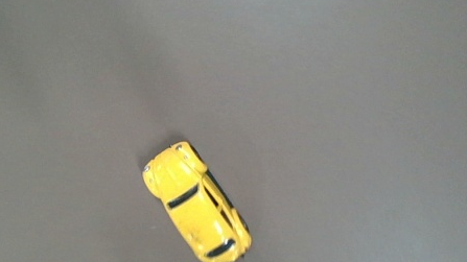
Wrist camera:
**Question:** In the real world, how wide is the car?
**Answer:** approx. 4.5 cm

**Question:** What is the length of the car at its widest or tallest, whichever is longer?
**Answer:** approx. 10.3 cm

